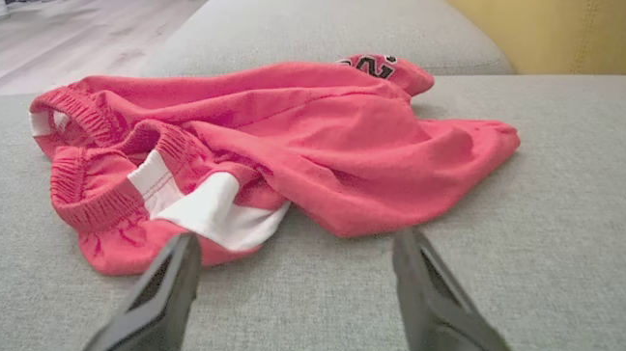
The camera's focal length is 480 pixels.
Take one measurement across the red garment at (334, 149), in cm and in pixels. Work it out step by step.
Actual size ≈ 28.1 cm
Edges: (51, 181), (514, 129)
Size in pixels = √((514 − 51)² + (181 − 129)²) = 466 px
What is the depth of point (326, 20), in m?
0.776
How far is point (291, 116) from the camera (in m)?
0.284
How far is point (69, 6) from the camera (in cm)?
342.3
